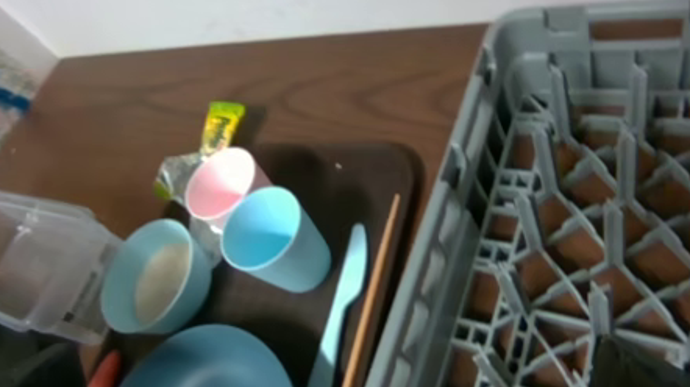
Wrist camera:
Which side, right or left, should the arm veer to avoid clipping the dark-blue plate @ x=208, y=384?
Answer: right
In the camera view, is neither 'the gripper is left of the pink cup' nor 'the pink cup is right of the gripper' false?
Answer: no
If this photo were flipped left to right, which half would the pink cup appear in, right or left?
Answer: right
